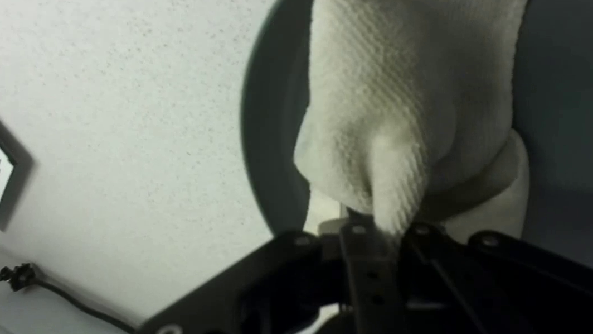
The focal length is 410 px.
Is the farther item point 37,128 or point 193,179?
point 37,128

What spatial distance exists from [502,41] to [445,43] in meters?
0.02

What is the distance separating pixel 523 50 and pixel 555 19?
0.045 ft

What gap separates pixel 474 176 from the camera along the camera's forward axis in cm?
16.2

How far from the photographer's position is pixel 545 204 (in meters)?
0.18

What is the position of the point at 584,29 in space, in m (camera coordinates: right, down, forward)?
(0.098, -0.047, 0.140)

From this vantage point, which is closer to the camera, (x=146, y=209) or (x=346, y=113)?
(x=346, y=113)

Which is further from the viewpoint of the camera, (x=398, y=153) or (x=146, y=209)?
(x=146, y=209)

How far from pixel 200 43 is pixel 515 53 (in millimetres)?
165

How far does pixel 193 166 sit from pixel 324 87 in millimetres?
197

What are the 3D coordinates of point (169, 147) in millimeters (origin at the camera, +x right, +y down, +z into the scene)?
(-98, -15, 314)

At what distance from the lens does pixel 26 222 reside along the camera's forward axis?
65.5 cm

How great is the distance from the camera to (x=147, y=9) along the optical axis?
24.6 centimetres

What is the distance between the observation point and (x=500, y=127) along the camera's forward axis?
0.16 m

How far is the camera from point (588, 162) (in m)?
0.16

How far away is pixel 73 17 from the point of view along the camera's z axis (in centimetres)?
28.9

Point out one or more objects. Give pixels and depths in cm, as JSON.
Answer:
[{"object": "soft off-white fabric cloth", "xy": [409, 69], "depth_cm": 13.5}]

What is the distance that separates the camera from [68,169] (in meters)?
0.44
